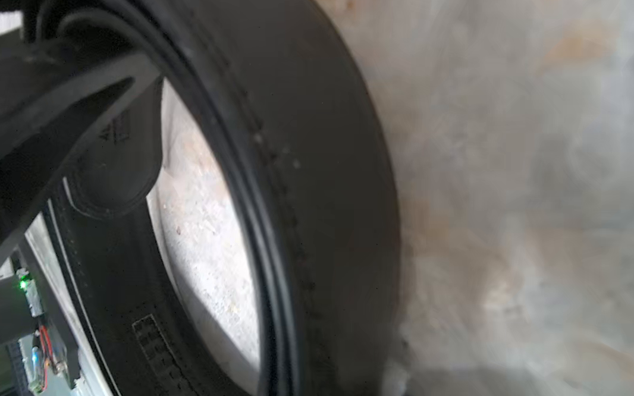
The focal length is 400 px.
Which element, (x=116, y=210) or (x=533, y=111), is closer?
(x=533, y=111)

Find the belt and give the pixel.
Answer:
(312,155)

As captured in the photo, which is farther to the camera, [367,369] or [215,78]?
[367,369]

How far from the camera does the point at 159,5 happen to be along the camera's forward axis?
66 mm

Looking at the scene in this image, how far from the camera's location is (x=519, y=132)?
7.0 cm

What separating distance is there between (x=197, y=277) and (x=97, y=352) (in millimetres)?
52

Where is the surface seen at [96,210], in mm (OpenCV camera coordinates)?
(-84, 4, 144)

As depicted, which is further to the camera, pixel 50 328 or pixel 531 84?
pixel 50 328

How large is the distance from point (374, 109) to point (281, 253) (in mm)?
36

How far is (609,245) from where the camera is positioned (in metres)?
0.066

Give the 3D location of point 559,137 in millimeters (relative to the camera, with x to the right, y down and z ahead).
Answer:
(38, -9, 66)

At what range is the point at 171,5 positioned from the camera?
0.066m

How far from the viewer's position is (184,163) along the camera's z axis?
14.9cm

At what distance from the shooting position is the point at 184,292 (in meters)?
0.177

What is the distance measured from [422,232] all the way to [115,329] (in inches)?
5.55

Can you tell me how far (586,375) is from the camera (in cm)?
7.3

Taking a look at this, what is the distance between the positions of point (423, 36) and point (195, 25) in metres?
0.042

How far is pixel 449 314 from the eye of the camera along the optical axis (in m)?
0.088
